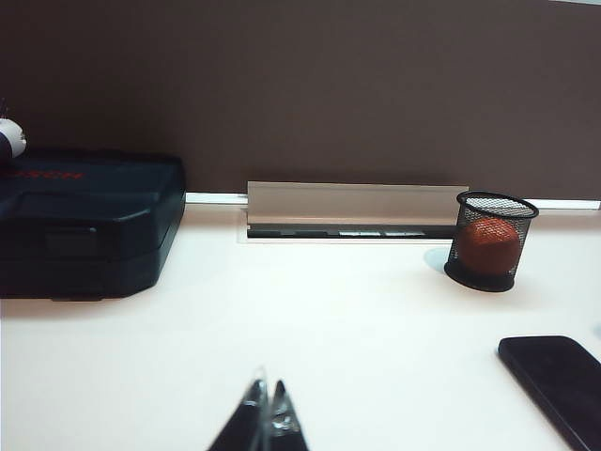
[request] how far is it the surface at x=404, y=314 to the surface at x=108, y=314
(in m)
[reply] about 0.298 metres
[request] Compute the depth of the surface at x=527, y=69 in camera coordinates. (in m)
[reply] about 0.678 metres
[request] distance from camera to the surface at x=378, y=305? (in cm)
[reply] about 46.1 centimetres
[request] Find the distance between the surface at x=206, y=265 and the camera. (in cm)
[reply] about 51.8 centimetres
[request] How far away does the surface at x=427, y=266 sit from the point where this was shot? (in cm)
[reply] about 55.4 centimetres
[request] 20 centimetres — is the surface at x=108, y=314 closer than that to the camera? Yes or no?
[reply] no
